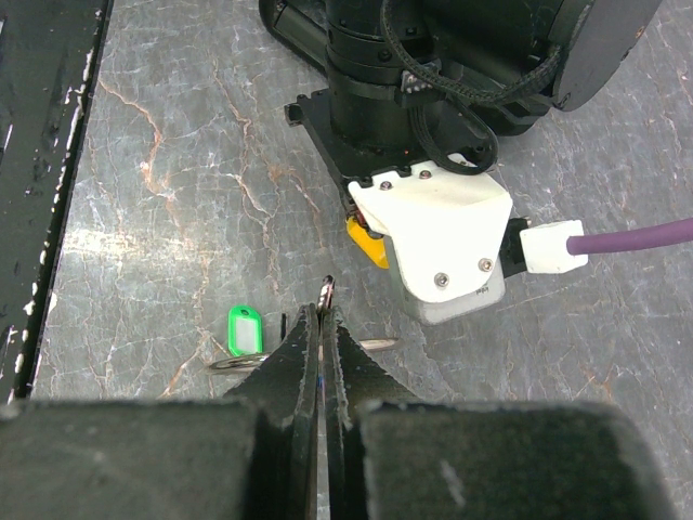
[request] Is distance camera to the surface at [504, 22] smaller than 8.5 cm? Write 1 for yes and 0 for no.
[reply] 0
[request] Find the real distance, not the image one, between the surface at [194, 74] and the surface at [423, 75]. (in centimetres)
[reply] 24.1
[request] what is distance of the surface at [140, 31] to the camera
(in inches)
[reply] 13.8
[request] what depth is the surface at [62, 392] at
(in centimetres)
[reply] 27.3
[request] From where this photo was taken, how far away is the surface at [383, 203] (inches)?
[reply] 8.0
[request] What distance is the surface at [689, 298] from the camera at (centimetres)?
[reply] 41.6
